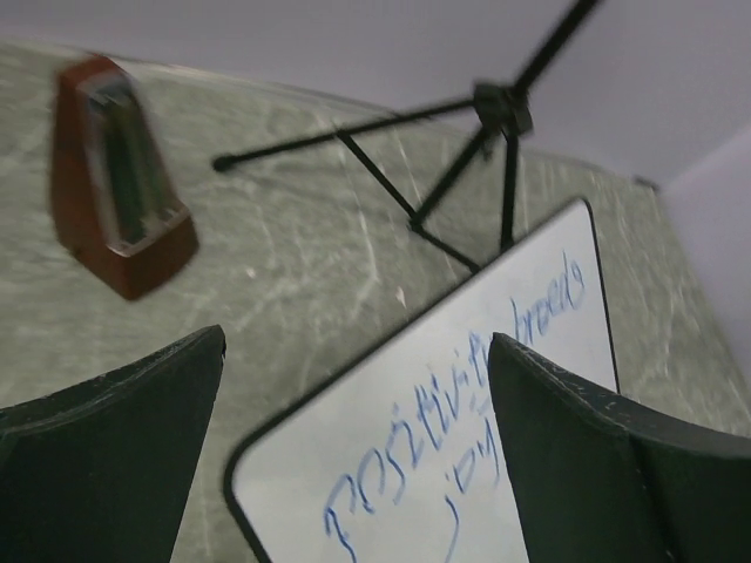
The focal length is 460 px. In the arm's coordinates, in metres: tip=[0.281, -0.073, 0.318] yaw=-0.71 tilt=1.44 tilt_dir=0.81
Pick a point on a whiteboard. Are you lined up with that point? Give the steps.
Whiteboard: pixel (381, 469)
Going straight down, the gripper lands at: (278, 426)
Error right in the picture ≈ 0.080 m
Error up in the picture ≈ -0.009 m
Picture right, in the arm's axes = (cos(yaw), sin(yaw)) = (cos(-0.71), sin(-0.71)) = (0.758, -0.652)
Picture up, in the arm's axes = (-sin(yaw), cos(yaw)) = (0.652, 0.758)
Move = error right × picture right + error up × picture up = 0.080 × (0.758, -0.652) + (-0.009) × (0.652, 0.758) = (0.055, -0.059) m
New position = tip + move = (0.281, -0.073) + (0.055, -0.059) = (0.336, -0.132) m
Length of the move = √(0.055² + (-0.059)²) = 0.081 m
Lined up (within 0.02 m)? 0.081 ≥ 0.02, so no
